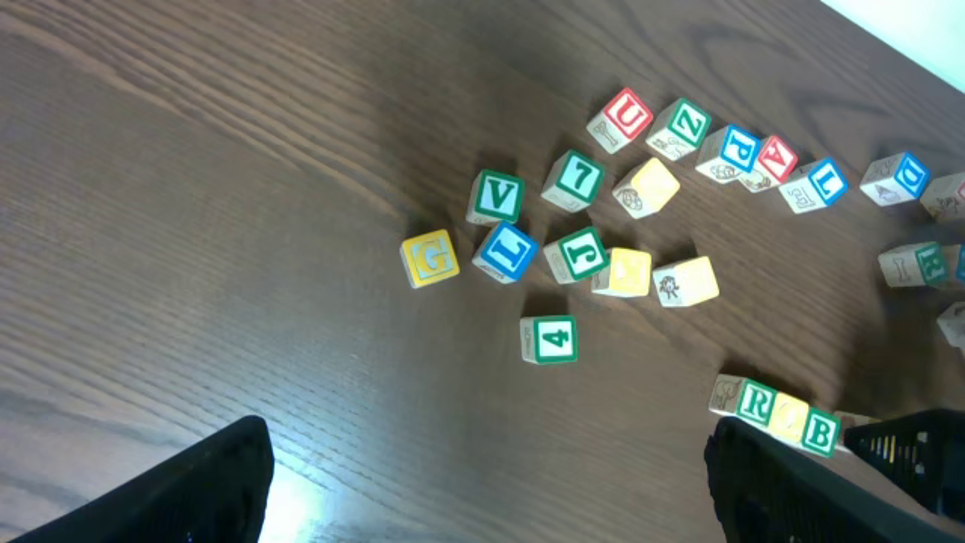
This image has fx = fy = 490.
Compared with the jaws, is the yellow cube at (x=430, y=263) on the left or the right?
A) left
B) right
A
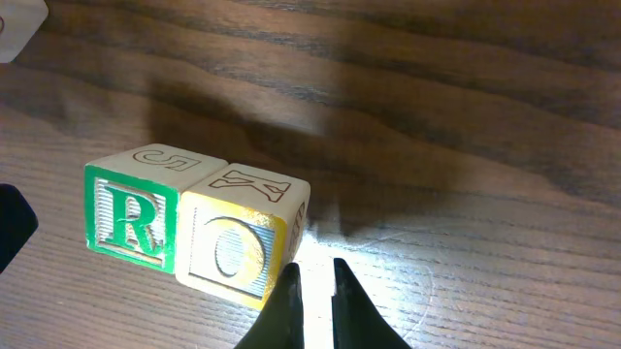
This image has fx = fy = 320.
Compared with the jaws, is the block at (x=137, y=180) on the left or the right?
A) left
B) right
A
